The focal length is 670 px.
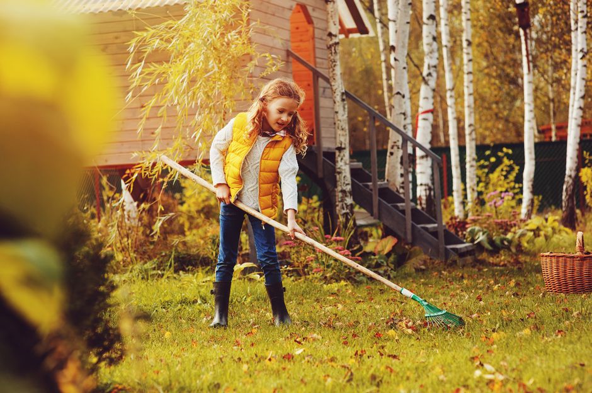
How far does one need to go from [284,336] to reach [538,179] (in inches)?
526

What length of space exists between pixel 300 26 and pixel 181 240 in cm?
423

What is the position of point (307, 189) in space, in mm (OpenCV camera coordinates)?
(161, -91, 9234)

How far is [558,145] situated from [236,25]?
11.0 meters

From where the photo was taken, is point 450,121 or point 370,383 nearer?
point 370,383

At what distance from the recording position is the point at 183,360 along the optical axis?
374 centimetres

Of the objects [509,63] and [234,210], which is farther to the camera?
[509,63]

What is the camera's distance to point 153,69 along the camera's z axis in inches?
287

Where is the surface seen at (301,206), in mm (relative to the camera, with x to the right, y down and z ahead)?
(84, 137, 9398)

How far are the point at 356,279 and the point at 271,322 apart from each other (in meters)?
2.14

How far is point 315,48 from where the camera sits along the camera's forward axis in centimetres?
943

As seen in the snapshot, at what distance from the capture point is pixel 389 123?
7.98 metres

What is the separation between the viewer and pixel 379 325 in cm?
471

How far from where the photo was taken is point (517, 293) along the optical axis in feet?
19.7

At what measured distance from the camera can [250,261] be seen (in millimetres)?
7852

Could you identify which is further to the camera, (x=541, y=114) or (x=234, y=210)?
(x=541, y=114)

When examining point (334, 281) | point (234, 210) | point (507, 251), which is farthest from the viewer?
point (507, 251)

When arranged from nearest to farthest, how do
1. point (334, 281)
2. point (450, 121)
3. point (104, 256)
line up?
1. point (104, 256)
2. point (334, 281)
3. point (450, 121)

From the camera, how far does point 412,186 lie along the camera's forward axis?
1670 cm

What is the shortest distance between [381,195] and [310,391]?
597 centimetres

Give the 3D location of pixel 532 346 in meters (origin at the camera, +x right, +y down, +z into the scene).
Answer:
(1.33, 0.84, 3.78)

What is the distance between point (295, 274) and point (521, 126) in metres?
17.0

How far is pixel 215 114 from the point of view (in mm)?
7590
